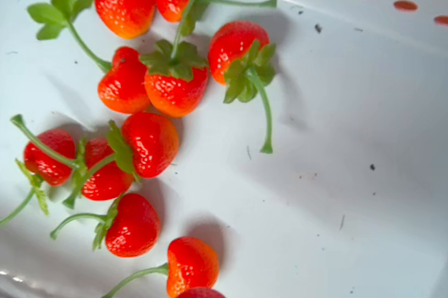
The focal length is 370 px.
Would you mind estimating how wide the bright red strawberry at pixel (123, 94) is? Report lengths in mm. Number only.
19
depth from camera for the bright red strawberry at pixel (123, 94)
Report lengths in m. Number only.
0.159
